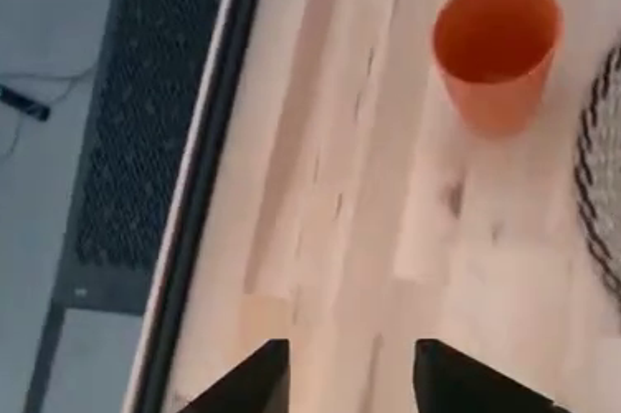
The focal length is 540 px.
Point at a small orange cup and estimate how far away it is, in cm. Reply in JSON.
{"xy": [496, 32], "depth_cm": 37.9}
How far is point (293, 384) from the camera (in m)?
0.45
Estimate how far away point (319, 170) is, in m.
0.48
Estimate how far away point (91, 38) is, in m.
1.86
